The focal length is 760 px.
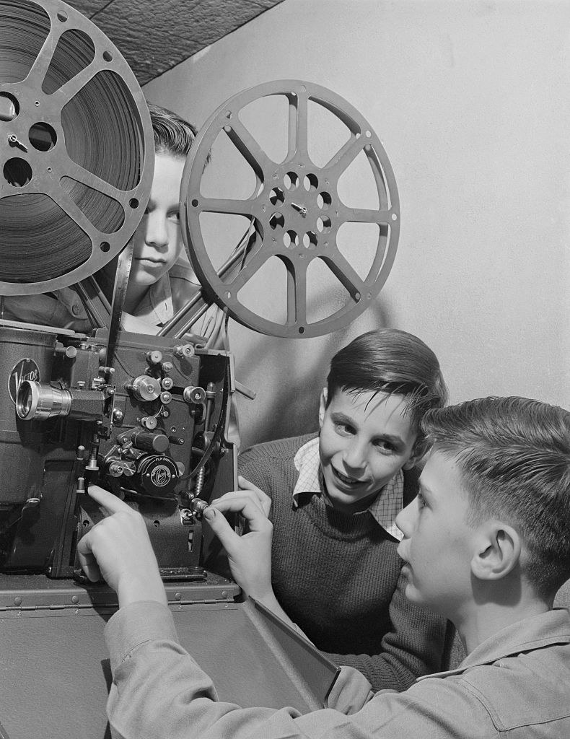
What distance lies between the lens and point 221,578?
128cm

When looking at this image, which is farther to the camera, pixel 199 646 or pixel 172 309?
pixel 172 309

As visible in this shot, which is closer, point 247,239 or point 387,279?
point 247,239

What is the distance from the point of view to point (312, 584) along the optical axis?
158 centimetres

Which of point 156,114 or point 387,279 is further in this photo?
point 387,279

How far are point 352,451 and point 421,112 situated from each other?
3.06 feet

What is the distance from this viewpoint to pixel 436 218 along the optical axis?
1.85 metres

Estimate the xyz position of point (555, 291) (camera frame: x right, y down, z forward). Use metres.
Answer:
(0.56, -0.16, 1.57)

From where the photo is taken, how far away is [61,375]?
1.17m

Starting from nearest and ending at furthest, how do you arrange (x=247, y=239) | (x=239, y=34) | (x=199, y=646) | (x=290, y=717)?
(x=290, y=717)
(x=199, y=646)
(x=247, y=239)
(x=239, y=34)

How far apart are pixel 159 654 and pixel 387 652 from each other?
26.3 inches

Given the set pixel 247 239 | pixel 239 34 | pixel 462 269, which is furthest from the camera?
pixel 239 34

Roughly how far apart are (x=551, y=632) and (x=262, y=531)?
53 centimetres

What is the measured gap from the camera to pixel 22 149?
1.16m

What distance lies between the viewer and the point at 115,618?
96cm

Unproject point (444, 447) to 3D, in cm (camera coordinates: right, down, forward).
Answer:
(23, 11, 111)

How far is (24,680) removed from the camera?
926 millimetres

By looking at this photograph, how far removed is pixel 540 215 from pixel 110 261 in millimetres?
901

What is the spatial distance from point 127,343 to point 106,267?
22 cm

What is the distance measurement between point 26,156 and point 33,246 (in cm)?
14

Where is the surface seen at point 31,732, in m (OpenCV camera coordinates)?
(-0.28, 0.41, 0.85)

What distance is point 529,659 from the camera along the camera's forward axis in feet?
3.07

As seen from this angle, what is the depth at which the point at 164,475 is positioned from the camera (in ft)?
3.96
